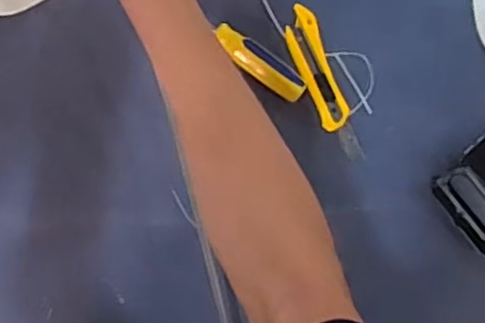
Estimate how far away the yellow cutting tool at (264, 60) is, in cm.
70.8
